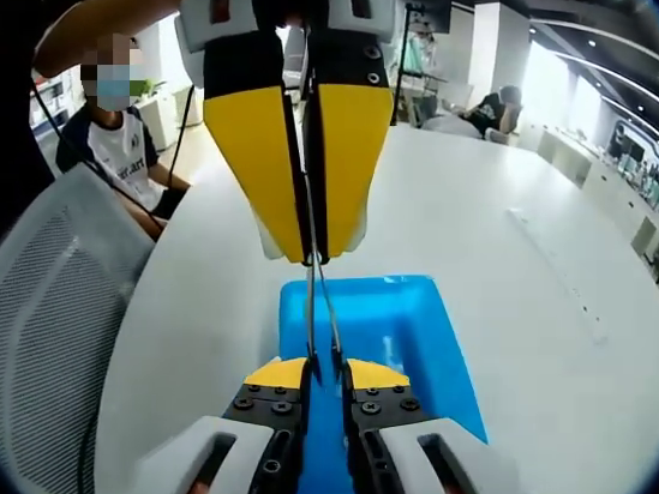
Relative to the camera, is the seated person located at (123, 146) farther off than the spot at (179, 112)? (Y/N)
N
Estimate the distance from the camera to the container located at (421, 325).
Its depth is about 196 millimeters.
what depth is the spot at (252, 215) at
I'd say 338 millimeters.
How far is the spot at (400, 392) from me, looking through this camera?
Estimated at 73 millimeters.
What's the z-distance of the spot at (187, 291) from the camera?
Around 236 millimeters.
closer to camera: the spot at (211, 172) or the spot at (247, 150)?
It looks like the spot at (247, 150) is nearer.
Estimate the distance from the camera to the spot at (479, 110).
1688 millimeters.
